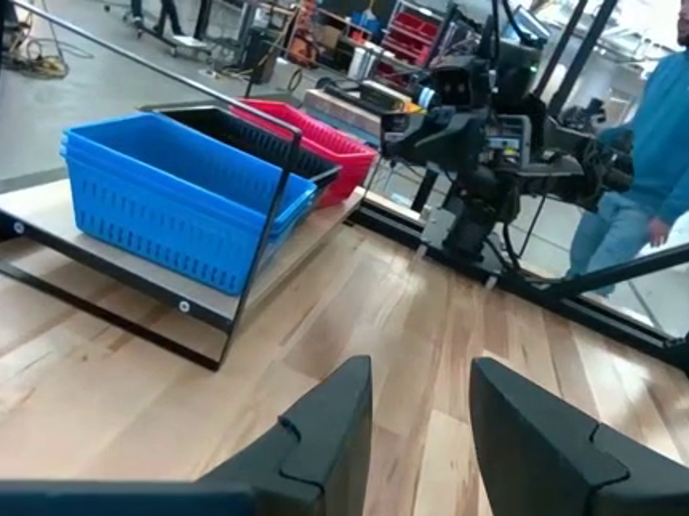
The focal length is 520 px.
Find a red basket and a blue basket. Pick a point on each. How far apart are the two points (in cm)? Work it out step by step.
Red basket: at (358, 154), depth ≈ 62.3 cm
Blue basket: at (175, 192), depth ≈ 34.8 cm
Gap across the image ≈ 14.9 cm
Depth gap = 62.3 - 34.8 = 27.5 cm
Distance = √(gap across the image² + depth gap²) = √(14.9² + 27.5²) = 31.3 cm
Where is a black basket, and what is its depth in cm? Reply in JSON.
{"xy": [262, 141], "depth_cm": 56.0}
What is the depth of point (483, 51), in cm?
59.5
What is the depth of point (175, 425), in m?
0.316
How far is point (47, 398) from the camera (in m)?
0.298
